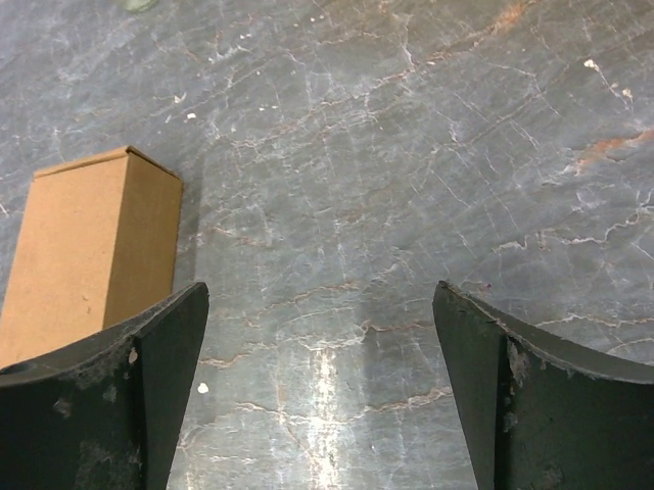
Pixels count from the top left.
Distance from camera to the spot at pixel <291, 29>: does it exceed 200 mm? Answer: yep
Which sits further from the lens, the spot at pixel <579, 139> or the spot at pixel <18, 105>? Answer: the spot at pixel <18, 105>
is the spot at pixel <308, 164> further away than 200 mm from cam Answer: yep
